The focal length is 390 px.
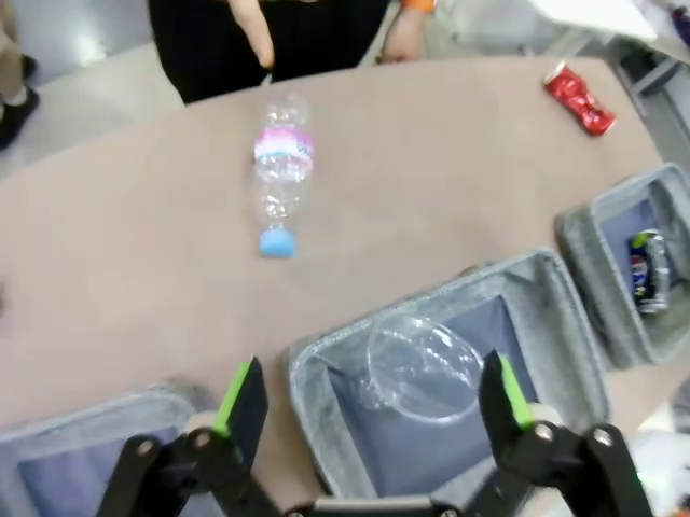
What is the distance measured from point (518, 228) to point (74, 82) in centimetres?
182.1

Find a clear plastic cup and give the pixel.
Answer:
[423,367]

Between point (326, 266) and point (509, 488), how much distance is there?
316 millimetres

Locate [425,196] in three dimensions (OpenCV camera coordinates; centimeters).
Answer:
(8.5, -7.5, 42.4)

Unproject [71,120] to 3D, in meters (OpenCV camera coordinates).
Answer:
(-1.142, -0.596, 1.251)

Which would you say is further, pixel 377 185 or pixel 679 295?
pixel 679 295

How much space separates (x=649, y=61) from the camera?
86.14 inches

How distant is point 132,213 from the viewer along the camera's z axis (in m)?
0.353

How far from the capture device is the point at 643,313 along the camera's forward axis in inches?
17.78

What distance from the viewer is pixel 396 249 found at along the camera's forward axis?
1.316 feet

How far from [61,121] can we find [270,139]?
150.7 centimetres

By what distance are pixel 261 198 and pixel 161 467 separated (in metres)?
0.310

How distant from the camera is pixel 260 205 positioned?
375 mm

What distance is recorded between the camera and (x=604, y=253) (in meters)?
0.382

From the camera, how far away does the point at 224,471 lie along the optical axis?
0.289 feet

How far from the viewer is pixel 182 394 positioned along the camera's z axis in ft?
0.850

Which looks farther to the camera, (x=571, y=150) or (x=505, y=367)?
(x=571, y=150)

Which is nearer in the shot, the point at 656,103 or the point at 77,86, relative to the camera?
the point at 77,86
